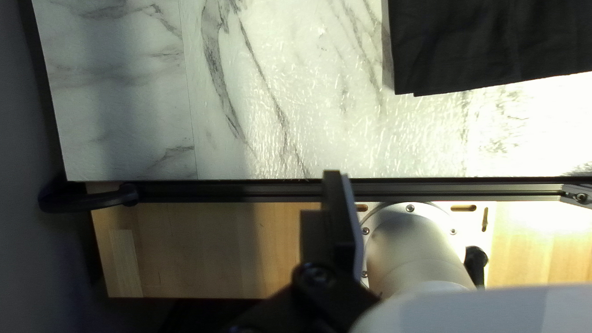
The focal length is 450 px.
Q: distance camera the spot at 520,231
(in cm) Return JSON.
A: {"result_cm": 51.9}
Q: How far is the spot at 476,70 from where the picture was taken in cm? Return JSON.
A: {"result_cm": 45.0}
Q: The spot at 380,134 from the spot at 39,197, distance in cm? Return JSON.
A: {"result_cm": 38.8}
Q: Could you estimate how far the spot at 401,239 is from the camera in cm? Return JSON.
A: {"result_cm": 43.5}
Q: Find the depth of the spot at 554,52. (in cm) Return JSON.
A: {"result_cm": 44.1}
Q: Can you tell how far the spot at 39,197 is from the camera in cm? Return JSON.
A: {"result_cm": 50.9}
